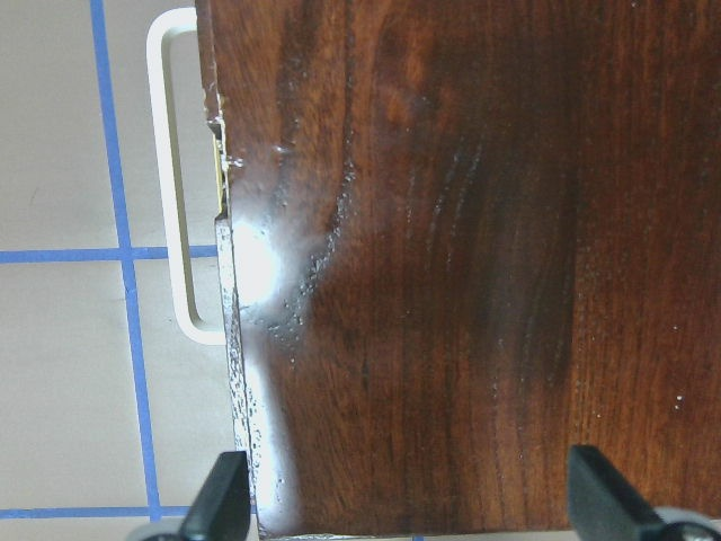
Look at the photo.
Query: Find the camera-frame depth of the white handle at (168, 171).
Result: 0.266 m
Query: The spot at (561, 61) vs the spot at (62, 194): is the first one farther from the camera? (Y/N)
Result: N
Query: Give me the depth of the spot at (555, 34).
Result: 0.203 m
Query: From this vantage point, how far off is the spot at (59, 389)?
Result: 0.453 m
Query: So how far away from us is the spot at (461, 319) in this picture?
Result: 0.224 m
